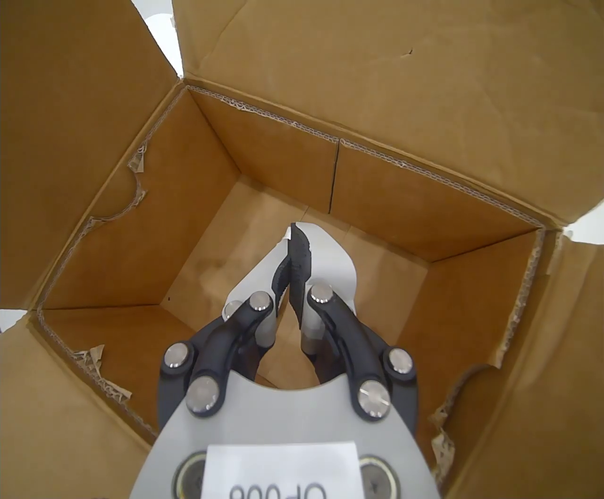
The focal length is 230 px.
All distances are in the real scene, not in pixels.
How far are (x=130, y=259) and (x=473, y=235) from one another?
0.32 meters

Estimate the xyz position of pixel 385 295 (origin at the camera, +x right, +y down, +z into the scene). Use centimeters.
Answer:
(11.4, 6.8, 27.4)

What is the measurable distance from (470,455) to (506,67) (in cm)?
19.8

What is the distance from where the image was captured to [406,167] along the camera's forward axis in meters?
0.15

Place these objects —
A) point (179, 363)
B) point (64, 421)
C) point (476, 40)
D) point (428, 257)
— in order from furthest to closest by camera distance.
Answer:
point (428, 257)
point (64, 421)
point (476, 40)
point (179, 363)

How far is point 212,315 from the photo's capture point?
0.976 ft

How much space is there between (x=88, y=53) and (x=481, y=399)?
31.3 cm

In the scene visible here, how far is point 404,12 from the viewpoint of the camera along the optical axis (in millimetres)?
101

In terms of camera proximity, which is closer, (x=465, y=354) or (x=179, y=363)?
(x=179, y=363)

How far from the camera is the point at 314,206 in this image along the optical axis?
0.31m

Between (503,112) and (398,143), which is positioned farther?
(398,143)

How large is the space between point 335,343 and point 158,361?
195 millimetres

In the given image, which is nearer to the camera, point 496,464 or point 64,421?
point 496,464

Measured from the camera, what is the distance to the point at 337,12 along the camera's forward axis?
11.4cm

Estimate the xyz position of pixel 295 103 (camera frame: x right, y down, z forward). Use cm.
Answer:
(0.2, -9.8, 16.2)

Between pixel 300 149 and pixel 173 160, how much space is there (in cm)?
12.7

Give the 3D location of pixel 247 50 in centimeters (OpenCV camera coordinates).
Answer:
(-3.1, -13.1, 15.2)

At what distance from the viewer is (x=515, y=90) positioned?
9.8 cm

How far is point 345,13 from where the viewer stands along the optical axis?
0.11 meters

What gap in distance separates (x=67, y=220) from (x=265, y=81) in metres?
0.18

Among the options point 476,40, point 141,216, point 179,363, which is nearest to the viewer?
point 179,363

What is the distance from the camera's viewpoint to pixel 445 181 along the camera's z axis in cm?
14.3

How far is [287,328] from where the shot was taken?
0.925 ft
